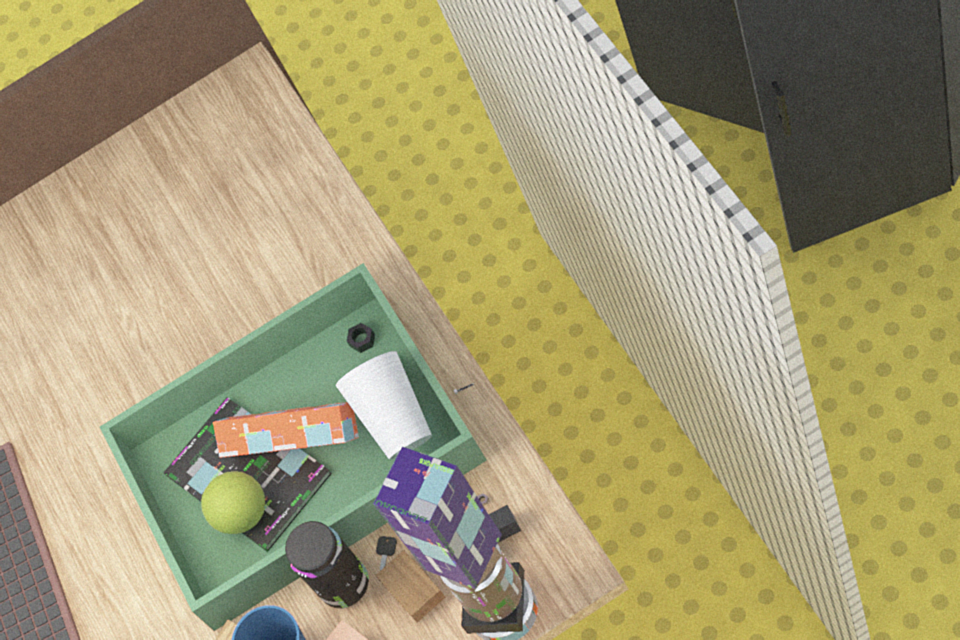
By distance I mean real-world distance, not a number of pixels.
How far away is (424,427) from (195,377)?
0.329 meters

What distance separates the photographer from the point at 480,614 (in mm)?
2314

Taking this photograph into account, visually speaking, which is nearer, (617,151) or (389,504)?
(389,504)

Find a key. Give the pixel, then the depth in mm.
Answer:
(385, 548), 2483 mm

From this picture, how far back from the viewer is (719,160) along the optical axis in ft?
12.057

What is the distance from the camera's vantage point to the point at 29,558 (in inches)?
101.84

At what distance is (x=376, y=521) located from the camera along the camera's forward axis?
248.5 centimetres

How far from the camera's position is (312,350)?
8.658ft

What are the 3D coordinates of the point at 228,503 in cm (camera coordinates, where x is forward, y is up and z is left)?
(246.6, -22.5, 30.9)

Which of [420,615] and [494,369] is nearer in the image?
[420,615]

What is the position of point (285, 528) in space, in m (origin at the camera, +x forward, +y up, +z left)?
(2.528, -0.263, 0.245)

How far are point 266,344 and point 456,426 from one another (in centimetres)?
27.8

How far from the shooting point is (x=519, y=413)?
3.539 meters

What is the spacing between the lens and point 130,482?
253.1 centimetres

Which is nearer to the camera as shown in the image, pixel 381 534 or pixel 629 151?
pixel 629 151

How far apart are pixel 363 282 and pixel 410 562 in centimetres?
39.0

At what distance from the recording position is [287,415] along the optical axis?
98.52 inches

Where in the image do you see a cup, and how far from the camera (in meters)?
(386, 403), 2.445 meters

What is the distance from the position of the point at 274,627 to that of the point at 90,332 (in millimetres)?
557
